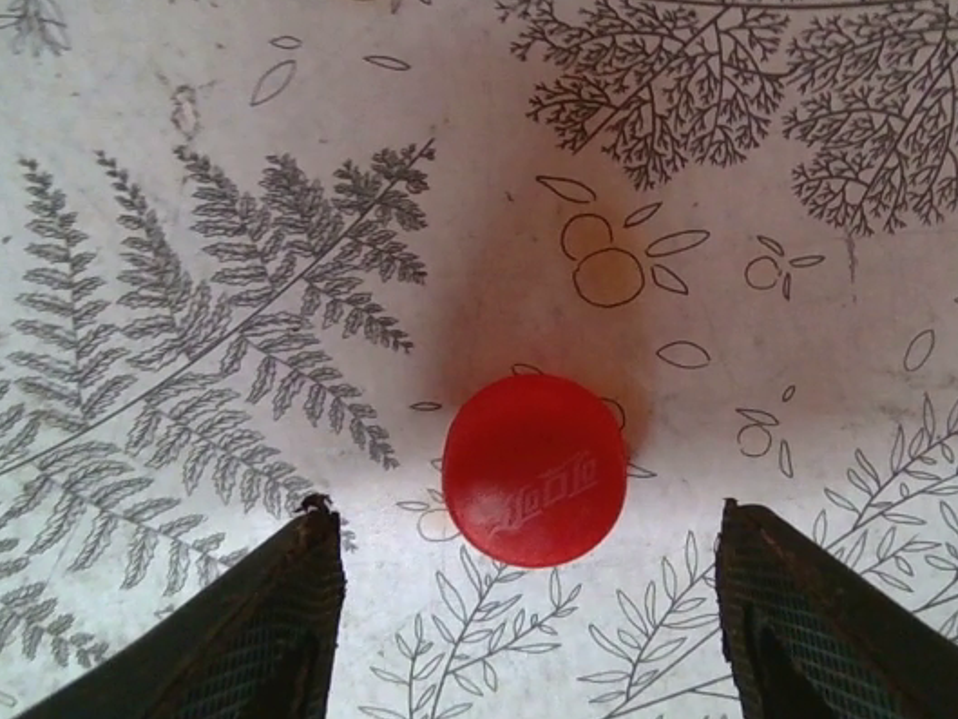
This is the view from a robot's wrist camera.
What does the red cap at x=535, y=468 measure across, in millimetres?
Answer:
Approximately 30 millimetres.
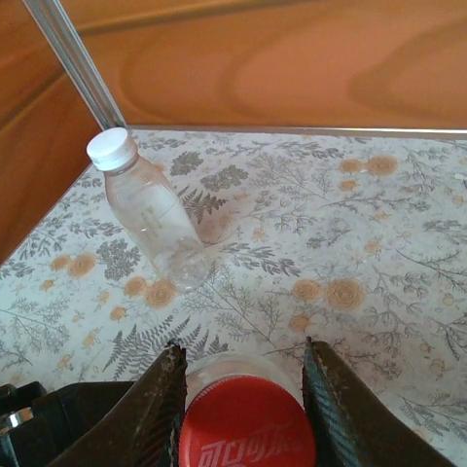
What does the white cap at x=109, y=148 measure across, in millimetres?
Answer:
Approximately 39 millimetres.
